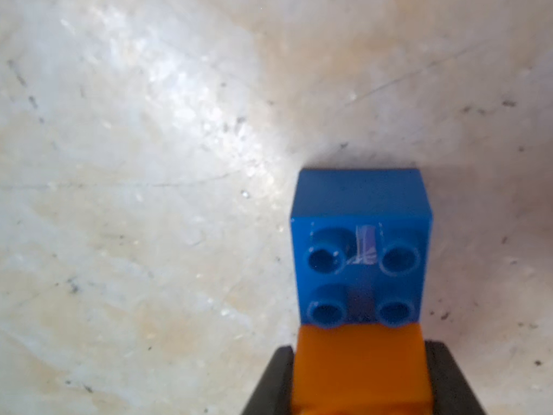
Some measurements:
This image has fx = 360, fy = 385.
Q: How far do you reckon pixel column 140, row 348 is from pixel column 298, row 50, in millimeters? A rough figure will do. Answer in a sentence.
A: The distance from pixel column 140, row 348 to pixel column 298, row 50 is 115mm.
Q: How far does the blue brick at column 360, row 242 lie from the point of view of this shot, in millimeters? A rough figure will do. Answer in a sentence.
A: The estimated depth of the blue brick at column 360, row 242 from the camera is 82mm.
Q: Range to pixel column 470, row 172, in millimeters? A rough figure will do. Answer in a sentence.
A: Along the camera's viewing axis, pixel column 470, row 172 is 89mm out.
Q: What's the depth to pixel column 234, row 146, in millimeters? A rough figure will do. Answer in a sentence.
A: The camera depth at pixel column 234, row 146 is 96mm.
